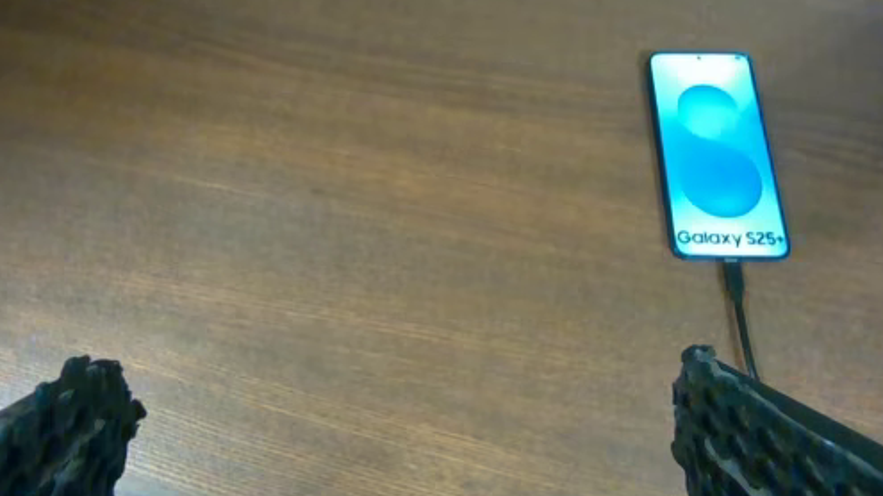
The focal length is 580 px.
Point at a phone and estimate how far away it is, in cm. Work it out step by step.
Location: (714, 156)
Edges: (660, 164), (768, 148)
Apparent size = sqrt((768 - 660)^2 + (164 - 148)^2) = 109 px
Physical size ≈ 7.8 cm
Distance = focal length * physical size / apparent size = 580 * 7.8 / 109 = 41.5 cm
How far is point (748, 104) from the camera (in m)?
0.418
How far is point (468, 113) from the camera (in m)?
0.425
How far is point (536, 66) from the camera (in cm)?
43.9
